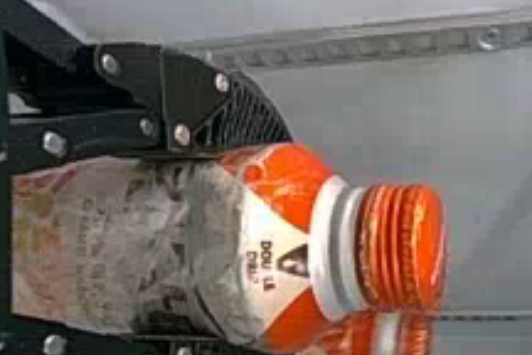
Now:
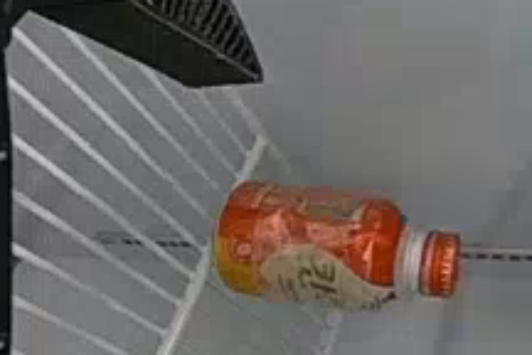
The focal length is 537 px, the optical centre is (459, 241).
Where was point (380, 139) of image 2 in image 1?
hidden
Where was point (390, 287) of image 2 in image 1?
out of view
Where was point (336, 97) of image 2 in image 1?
hidden
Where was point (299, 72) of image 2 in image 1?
hidden
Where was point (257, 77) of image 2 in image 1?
hidden
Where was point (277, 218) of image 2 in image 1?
hidden
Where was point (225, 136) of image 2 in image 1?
hidden
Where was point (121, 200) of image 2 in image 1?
hidden
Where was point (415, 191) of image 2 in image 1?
hidden
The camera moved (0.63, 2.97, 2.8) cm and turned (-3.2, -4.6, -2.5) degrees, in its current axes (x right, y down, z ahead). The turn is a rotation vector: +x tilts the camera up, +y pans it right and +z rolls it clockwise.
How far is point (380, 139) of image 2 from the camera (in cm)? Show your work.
Match in image 1: hidden, so can't triangulate
Depth ≈ 34.0 cm
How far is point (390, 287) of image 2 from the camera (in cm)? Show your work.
Match in image 1: out of view, so can't triangulate
Depth ≈ 28.1 cm
